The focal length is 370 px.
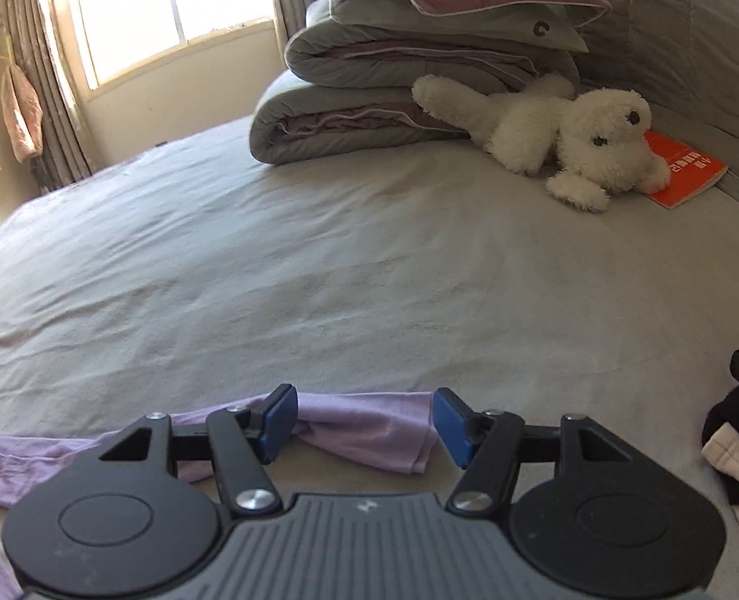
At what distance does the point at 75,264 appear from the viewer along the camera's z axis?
0.452m

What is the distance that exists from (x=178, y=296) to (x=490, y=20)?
0.533 m

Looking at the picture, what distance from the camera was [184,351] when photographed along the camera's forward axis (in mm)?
258

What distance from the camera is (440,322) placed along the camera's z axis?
243mm

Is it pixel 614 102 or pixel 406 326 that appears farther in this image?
pixel 614 102

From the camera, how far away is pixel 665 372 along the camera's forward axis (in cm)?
17.2

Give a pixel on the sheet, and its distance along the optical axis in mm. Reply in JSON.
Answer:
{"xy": [312, 272], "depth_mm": 307}

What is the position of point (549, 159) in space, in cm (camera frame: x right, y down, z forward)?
(21.0, -16.5, 37.5)

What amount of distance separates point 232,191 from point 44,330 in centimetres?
33.4

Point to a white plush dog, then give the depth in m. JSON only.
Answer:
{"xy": [561, 128], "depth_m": 0.348}

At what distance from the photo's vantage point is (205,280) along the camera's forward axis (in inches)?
13.03

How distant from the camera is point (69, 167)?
1.752 meters

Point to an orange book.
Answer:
(685,173)

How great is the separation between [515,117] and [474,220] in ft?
0.553

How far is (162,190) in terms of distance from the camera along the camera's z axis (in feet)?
2.068

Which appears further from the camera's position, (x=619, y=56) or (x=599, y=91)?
(x=619, y=56)

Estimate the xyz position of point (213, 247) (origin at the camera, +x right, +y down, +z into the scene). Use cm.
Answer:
(-17.1, -5.8, 38.0)

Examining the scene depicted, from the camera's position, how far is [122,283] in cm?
36.1

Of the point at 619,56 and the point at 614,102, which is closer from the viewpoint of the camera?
the point at 614,102

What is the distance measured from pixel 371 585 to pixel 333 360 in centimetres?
19.5
